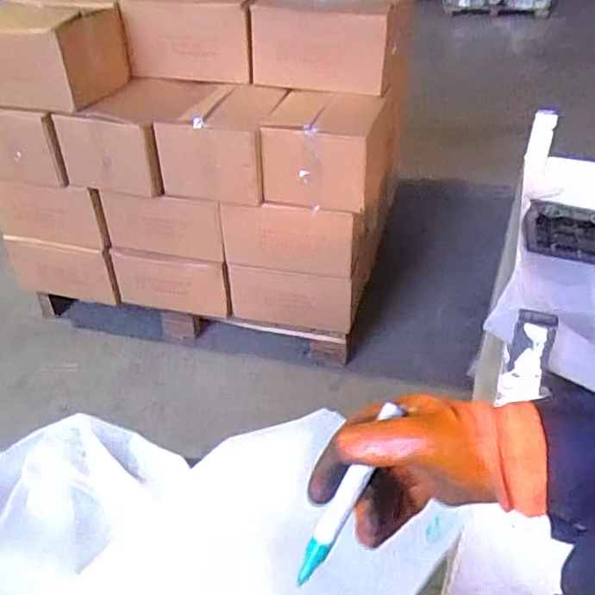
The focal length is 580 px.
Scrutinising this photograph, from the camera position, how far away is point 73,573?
775mm

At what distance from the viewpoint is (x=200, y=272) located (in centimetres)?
178.9

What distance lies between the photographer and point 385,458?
0.357 metres

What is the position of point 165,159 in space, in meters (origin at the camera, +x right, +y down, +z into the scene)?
(-0.362, -0.376, 1.572)

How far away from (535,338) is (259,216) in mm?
1004

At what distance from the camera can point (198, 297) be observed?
1.855 m

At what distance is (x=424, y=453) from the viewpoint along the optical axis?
1.148ft

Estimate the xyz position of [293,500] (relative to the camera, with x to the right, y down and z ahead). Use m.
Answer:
(-0.005, 0.237, 0.671)

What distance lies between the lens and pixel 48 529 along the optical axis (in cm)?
82.9

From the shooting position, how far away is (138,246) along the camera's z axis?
1.766 meters

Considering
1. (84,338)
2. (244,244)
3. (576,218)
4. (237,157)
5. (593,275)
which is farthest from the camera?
(84,338)

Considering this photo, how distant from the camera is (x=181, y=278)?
182.7 centimetres

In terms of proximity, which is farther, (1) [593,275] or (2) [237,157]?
(2) [237,157]

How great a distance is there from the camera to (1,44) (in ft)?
4.947

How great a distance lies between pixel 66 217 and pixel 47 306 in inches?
16.64

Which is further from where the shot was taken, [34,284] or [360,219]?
[34,284]

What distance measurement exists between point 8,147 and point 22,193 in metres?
0.145

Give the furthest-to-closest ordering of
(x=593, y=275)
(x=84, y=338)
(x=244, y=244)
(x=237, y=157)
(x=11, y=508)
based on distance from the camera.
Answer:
(x=84, y=338) > (x=244, y=244) > (x=237, y=157) > (x=593, y=275) > (x=11, y=508)

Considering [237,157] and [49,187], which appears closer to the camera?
[237,157]

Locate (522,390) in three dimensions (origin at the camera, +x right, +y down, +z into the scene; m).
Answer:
(0.293, 0.121, 0.750)

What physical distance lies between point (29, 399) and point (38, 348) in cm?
26.0

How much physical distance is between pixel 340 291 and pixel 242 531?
3.641ft

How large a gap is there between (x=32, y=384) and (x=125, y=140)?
84.3cm
